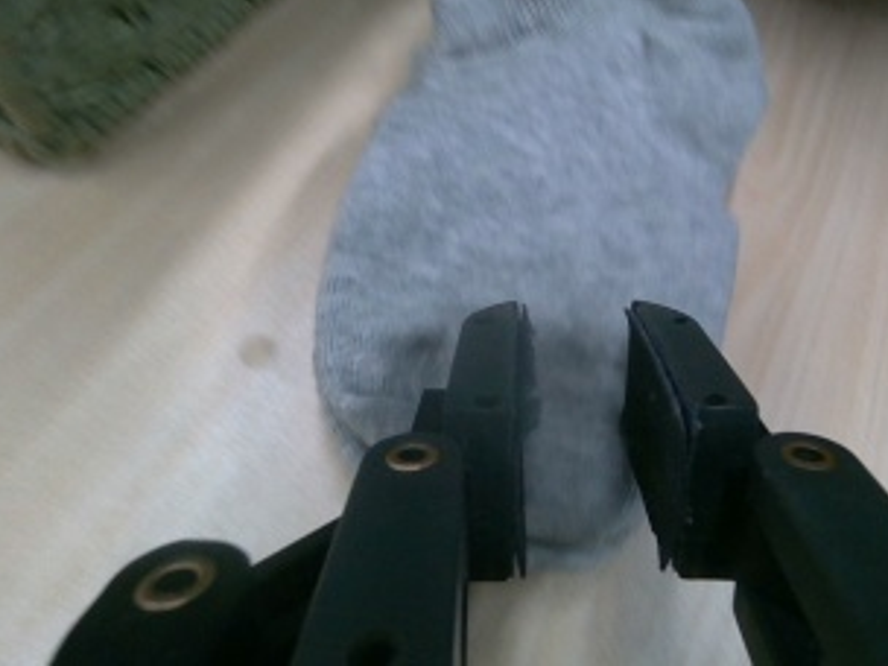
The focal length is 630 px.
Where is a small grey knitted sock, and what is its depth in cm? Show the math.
Location: (538, 197)
Opposite edges: (370, 150), (726, 312)
Size in the image = sqrt((726 - 370)**2 + (312 - 150)**2) = 391 px
Physical size ~ 7.5 cm
Depth = focal length * physical size / size in the image = 630 * 7.5 / 391 = 12.1 cm
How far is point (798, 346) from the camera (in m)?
0.14
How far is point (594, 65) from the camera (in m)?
0.15
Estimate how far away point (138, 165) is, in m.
0.12
